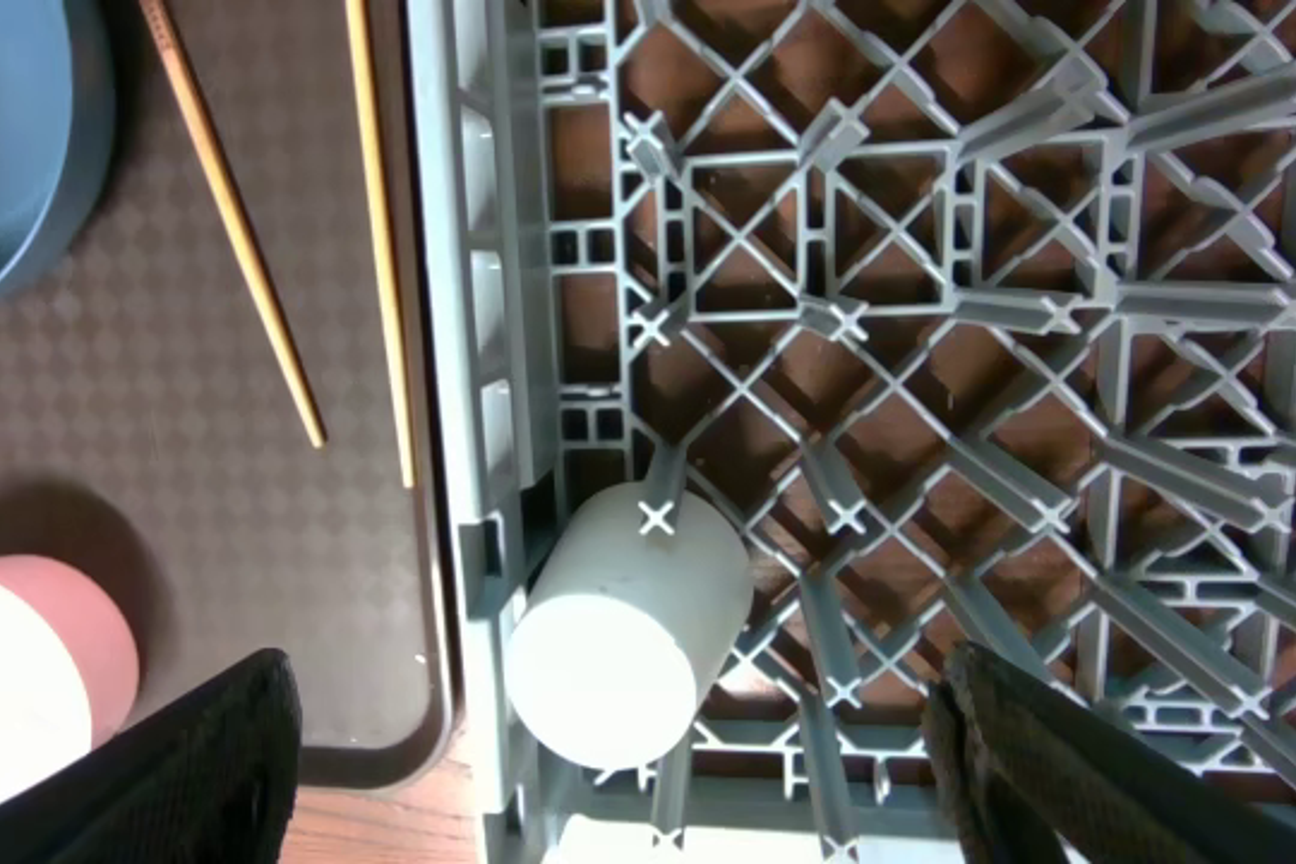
Operator: To nest the rack lattice onto the cup, which horizontal direction must the rack lattice move as the camera sees it: left or right?
Robot: left
Operator: For a narrow frame that holds only half the photo, left or right, which half should go in so the rack lattice is included?
Robot: right
Operator: In a NumPy image array indexed as img[row, col] with row 0 at the top, is the row index of the rack lattice smaller than that of the cup?
Robot: yes
